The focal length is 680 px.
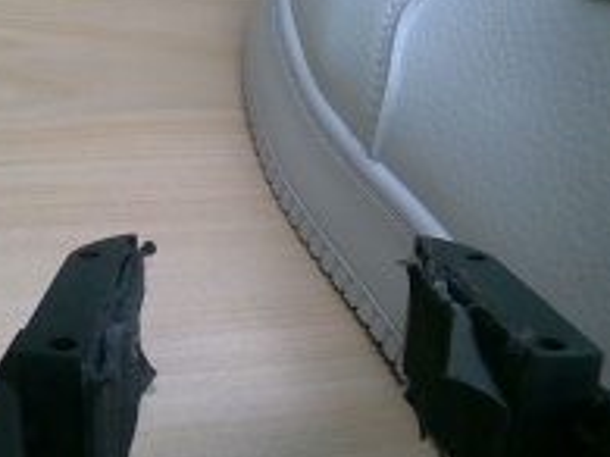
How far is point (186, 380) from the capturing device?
0.428 ft

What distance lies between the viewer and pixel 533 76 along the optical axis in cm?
12.2

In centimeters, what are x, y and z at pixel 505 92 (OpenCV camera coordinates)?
(3.5, -2.4, 12.6)

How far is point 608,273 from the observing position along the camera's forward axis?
0.104 meters

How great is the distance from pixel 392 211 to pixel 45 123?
0.298 ft

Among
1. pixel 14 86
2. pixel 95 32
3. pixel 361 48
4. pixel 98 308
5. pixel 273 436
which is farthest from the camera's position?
pixel 95 32

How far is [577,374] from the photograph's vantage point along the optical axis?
0.243 feet

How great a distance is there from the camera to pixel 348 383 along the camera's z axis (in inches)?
5.61

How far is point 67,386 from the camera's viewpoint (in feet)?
0.223

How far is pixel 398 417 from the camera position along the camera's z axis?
0.140 m

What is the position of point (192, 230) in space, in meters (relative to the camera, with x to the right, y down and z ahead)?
(-0.027, 0.000, 0.158)

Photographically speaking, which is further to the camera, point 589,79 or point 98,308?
point 589,79

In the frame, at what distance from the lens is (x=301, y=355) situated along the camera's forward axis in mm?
144

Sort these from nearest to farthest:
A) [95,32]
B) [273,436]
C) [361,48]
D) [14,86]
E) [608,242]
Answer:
[608,242] → [273,436] → [361,48] → [14,86] → [95,32]

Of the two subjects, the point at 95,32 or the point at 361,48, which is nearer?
the point at 361,48

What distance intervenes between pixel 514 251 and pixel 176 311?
0.067 meters

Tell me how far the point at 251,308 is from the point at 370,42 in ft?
0.205

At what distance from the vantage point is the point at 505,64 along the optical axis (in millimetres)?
127

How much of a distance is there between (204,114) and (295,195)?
0.042 m

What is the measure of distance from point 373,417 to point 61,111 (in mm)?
109

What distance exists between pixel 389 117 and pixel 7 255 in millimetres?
85

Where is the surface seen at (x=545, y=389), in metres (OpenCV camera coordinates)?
(0.025, 0.017, 0.074)
